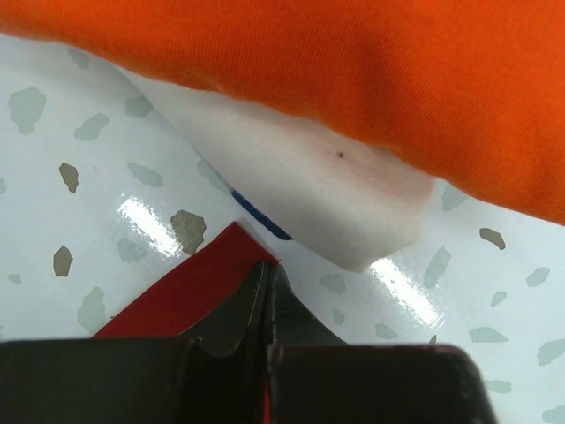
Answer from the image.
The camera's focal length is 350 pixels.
Compute the depth of the orange t-shirt at (x=353, y=71) in camera coordinates. Answer in meters. No need to be exact. Leave out the unit.
0.06

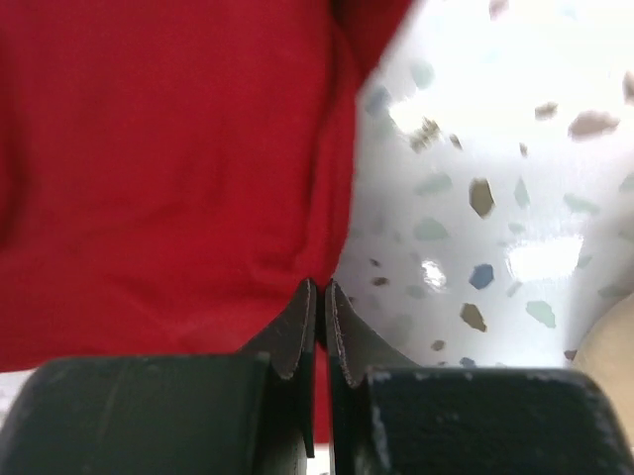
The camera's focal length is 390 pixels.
Compute the depth of the cloth at (x=287, y=237) in camera coordinates. Answer in meters. No need to be exact. Leave out the unit.
0.24

